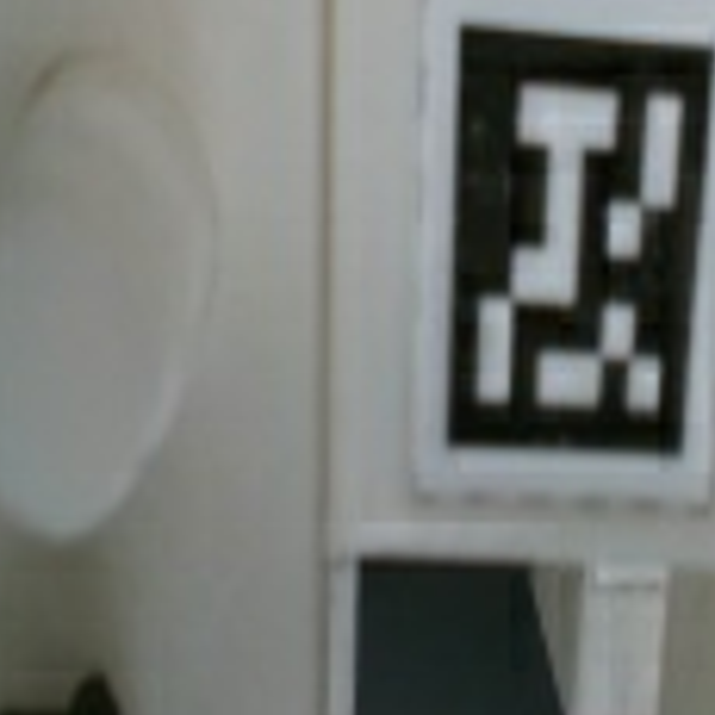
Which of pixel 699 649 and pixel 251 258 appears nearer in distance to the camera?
pixel 251 258

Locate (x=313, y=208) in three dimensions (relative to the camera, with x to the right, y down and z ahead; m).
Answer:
(-0.003, -0.006, 0.073)

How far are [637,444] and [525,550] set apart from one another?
0.01m

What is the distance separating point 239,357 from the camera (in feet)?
0.25

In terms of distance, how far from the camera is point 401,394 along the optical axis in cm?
7.8

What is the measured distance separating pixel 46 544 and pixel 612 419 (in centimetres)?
4.5

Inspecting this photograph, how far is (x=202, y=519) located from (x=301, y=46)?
0.02 meters

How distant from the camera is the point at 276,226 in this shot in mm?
73

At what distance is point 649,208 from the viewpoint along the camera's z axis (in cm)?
7.4

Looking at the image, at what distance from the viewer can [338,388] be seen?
0.256 feet

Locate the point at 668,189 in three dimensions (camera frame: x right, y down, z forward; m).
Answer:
(0.024, -0.007, 0.074)

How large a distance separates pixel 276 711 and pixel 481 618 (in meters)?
0.12

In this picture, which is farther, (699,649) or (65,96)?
(699,649)

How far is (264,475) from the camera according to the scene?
0.255 ft

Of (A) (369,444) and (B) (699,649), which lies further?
(B) (699,649)

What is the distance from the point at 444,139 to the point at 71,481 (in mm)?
29

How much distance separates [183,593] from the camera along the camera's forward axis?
80 millimetres

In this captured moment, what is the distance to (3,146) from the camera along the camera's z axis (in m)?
0.07

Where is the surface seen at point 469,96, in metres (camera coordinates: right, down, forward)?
(0.008, -0.011, 0.072)

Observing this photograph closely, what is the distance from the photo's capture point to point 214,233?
7.2 centimetres
